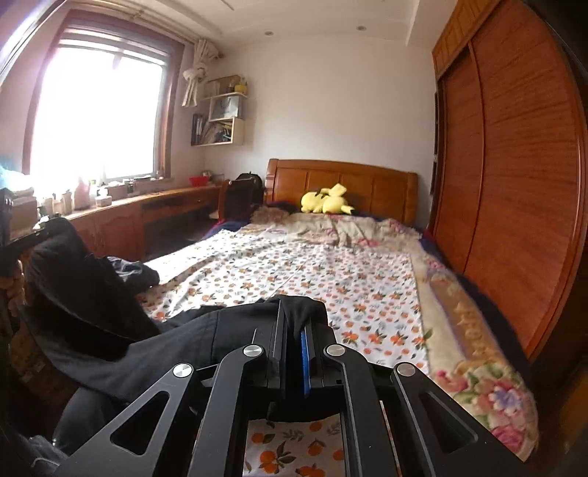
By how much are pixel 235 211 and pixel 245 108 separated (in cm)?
132.8

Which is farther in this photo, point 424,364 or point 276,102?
point 276,102

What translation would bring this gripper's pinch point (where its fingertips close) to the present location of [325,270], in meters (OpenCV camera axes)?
(0.140, 0.055, 0.870)

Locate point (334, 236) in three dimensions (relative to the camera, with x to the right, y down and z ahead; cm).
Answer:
(28.0, -9.5, 153.5)

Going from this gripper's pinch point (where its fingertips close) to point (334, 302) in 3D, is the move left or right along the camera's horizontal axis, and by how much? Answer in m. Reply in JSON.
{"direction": "right", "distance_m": 0.137}

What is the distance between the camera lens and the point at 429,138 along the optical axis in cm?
171.8

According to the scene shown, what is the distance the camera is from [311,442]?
27.2 centimetres

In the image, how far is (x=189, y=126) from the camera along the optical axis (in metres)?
2.056

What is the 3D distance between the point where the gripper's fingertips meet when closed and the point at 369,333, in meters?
0.549

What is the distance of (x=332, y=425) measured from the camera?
0.297 metres

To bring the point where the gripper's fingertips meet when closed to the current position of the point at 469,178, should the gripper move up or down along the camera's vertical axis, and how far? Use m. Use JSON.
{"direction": "up", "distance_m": 0.448}

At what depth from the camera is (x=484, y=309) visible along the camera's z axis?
57.0cm

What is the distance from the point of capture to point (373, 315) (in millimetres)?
673

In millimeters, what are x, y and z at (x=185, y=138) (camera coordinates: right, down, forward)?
(-1191, -1218, 2051)

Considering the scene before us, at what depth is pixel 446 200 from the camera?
135.0 cm

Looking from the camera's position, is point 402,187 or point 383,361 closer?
point 383,361

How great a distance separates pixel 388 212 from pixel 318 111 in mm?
1225

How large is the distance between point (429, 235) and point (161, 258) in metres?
1.821

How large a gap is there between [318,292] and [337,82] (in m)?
2.126

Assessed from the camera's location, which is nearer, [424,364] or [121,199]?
[424,364]

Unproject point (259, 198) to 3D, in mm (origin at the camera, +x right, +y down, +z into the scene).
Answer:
(-342, -512, 2180)

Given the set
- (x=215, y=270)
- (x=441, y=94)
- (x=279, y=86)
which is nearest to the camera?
(x=215, y=270)

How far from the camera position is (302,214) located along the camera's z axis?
1.897m

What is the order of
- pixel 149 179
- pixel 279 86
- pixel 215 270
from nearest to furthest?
pixel 215 270
pixel 149 179
pixel 279 86

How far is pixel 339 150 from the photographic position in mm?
2030

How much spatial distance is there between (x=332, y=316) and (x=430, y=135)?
2.073 metres

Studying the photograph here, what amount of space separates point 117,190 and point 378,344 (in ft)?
6.588
